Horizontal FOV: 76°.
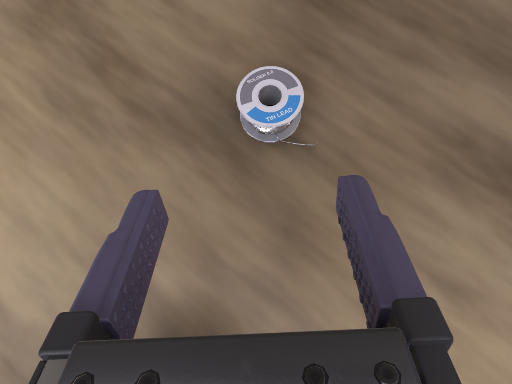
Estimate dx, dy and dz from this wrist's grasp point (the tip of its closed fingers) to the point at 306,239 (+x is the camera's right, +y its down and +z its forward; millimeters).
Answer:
(42, 34, 123)

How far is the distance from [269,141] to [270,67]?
58mm

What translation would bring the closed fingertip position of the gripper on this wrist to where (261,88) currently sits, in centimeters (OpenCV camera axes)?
(0.7, -8.2, 12.0)

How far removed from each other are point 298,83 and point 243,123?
0.057m

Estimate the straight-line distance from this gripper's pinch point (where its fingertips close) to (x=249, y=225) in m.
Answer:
0.130

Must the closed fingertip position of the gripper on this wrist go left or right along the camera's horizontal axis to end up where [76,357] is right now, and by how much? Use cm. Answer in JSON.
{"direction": "left", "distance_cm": 3.4}

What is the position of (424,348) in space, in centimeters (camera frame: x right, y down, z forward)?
(3.7, 3.5, 7.2)

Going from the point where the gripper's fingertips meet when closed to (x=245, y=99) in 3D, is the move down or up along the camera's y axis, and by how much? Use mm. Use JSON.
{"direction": "up", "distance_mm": 73}

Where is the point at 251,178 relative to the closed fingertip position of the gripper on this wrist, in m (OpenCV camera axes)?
(-0.001, -0.014, 0.136)

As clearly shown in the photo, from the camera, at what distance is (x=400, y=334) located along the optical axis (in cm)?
6.4

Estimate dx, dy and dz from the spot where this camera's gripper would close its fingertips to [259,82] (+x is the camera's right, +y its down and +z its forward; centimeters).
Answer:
(0.5, -8.7, 12.1)

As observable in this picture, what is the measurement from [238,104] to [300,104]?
0.154ft

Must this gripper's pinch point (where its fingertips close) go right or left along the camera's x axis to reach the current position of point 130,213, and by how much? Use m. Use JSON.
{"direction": "left", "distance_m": 0.042}

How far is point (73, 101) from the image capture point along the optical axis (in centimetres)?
29.1

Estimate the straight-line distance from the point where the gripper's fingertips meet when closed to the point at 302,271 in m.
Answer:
0.136

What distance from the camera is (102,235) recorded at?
26.2cm

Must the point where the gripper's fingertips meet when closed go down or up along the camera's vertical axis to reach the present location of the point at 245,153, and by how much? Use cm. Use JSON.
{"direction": "up", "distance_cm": 3.5}

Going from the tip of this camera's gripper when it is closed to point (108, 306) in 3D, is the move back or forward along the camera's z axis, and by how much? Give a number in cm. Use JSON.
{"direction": "back", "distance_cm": 4.3}

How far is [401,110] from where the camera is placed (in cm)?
27.4

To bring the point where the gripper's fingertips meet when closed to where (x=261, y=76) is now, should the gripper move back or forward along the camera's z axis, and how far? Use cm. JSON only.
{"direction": "forward", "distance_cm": 12.2}
